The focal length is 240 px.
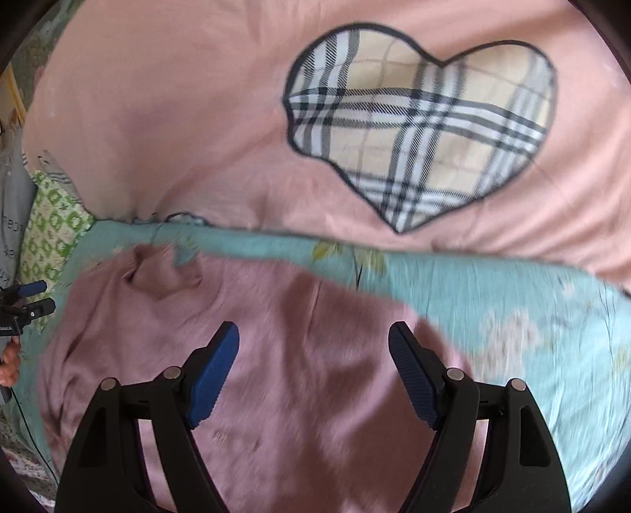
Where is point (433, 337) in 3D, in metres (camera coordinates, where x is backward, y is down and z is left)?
(-0.160, 0.058, -0.092)

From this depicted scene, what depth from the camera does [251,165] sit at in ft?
0.660

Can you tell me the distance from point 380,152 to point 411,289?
0.379ft

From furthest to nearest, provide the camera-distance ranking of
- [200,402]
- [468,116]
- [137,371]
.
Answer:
[137,371] → [468,116] → [200,402]

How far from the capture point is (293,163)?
195mm

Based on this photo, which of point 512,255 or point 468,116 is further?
point 512,255

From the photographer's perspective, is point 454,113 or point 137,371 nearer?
point 454,113

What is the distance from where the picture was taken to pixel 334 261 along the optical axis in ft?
0.700

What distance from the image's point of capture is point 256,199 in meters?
0.235

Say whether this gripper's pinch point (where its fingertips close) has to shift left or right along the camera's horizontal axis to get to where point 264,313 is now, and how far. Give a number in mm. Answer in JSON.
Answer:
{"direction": "left", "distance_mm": 42}

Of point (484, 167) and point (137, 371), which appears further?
point (137, 371)

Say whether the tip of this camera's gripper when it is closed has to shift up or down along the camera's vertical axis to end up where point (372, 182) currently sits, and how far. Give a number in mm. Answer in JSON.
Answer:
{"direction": "up", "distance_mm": 105}

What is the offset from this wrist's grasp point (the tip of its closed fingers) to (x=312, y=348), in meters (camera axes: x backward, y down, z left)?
(-0.050, 0.031, 0.001)

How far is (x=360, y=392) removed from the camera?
157 mm

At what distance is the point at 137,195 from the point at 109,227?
16.4cm

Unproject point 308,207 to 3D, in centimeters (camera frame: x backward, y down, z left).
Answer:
(-23.2, -5.2, 0.4)

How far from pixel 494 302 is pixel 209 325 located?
0.256m

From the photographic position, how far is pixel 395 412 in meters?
0.148

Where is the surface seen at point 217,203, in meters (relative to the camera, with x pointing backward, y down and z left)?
(-0.246, -0.064, 0.106)

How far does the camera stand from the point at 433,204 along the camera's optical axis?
0.200m

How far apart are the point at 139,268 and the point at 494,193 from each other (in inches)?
15.29

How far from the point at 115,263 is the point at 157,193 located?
12.5 centimetres

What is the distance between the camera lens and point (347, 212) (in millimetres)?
228

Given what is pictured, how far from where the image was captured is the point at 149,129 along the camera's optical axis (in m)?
0.163

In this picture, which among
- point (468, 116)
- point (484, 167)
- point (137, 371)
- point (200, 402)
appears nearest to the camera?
point (200, 402)

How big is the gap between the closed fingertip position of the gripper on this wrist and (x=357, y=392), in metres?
0.074

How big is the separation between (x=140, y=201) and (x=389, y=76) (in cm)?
31.8
